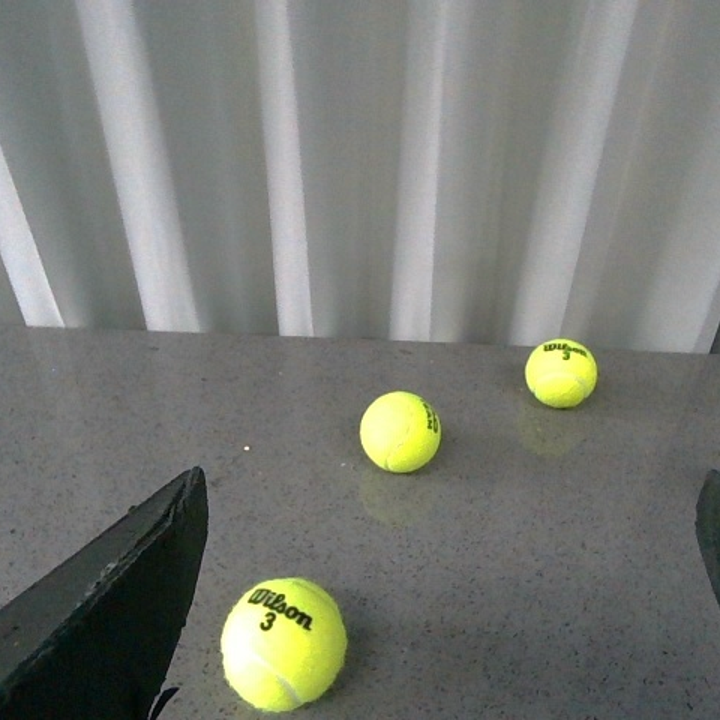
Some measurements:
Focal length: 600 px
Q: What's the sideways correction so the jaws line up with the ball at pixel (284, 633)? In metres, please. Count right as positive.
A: -0.064
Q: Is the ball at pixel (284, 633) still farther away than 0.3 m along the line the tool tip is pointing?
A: Nope
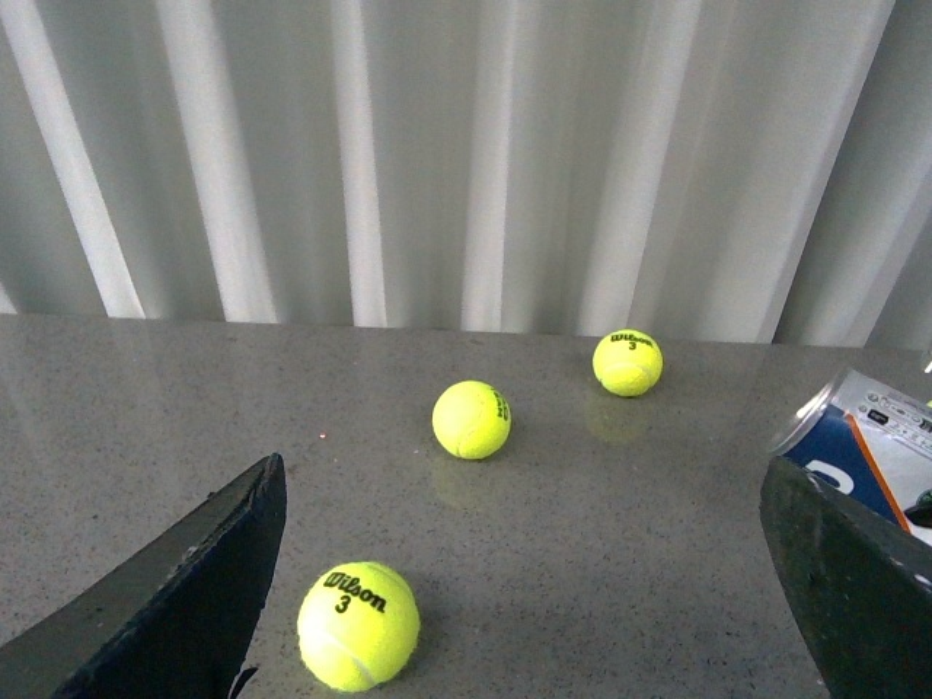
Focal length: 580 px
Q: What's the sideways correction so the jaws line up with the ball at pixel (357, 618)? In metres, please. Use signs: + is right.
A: -0.065
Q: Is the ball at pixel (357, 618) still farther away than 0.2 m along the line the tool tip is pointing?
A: Nope
